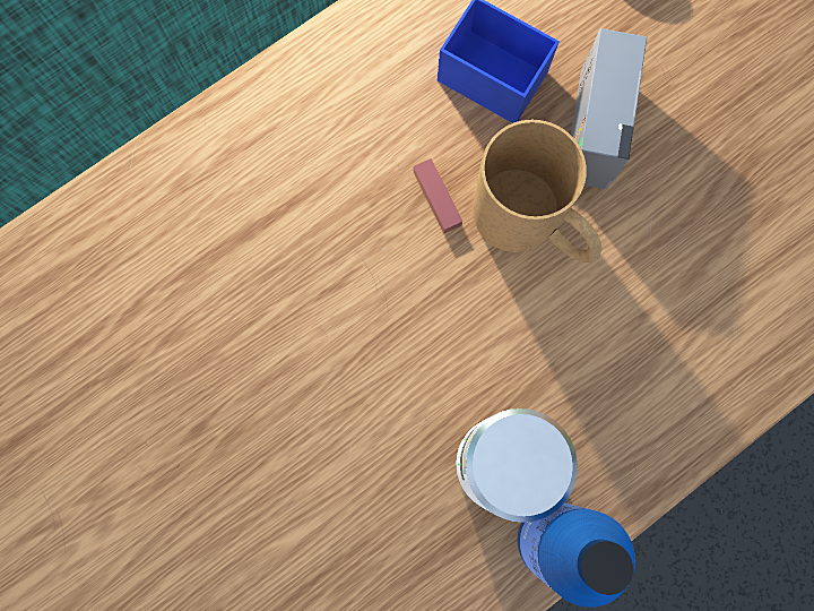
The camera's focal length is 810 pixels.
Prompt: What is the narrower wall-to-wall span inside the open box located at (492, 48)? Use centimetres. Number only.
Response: 5.2

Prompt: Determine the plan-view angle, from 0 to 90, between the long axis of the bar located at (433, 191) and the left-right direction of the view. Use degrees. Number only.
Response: 65

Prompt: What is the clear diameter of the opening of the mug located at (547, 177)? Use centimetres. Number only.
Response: 7.1

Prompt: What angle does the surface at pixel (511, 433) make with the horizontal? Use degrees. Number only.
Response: 0

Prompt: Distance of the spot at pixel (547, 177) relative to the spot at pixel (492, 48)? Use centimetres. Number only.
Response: 13.2

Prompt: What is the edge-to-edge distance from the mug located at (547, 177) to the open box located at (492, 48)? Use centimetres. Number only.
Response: 4.0

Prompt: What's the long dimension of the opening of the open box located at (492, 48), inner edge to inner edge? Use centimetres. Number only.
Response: 7.4

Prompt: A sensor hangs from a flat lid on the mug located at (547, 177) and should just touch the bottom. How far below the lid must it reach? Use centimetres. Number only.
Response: 9.3

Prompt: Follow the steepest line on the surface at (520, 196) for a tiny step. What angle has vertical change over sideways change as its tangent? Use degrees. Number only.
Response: 0

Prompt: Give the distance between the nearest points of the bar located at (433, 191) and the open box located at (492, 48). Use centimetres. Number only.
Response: 6.8

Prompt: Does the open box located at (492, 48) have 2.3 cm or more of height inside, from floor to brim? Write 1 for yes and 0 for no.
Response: 1

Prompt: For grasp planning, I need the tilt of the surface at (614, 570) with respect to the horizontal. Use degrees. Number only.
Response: 0

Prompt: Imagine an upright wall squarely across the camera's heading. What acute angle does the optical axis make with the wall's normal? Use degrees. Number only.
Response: 79

